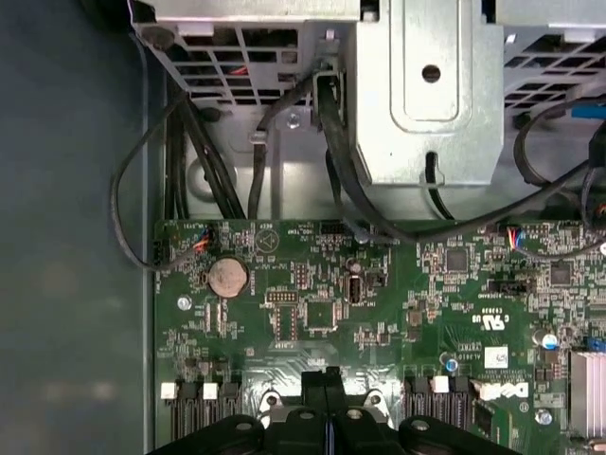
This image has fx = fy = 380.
The round silver coin battery seen at 227,277 appears at a camera distance of 8 inches.
